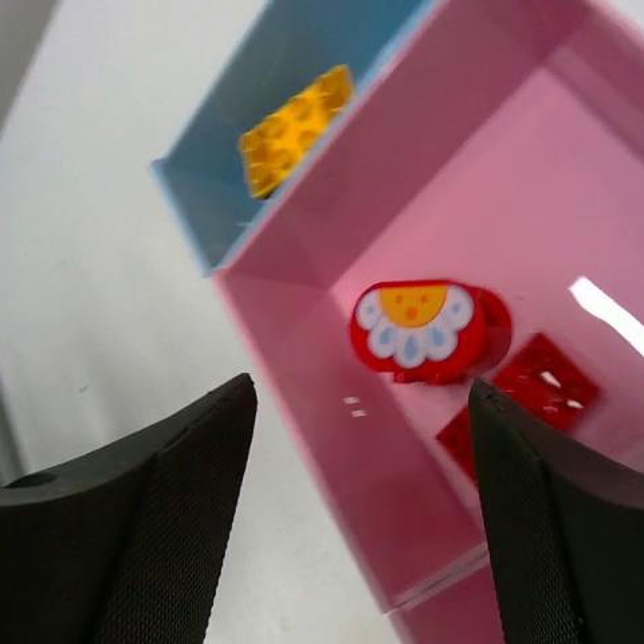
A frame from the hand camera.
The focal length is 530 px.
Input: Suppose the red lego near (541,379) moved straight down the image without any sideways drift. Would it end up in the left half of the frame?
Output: no
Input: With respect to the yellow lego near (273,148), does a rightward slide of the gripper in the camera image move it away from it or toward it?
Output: away from it
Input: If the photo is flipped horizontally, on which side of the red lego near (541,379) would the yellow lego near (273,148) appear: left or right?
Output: right
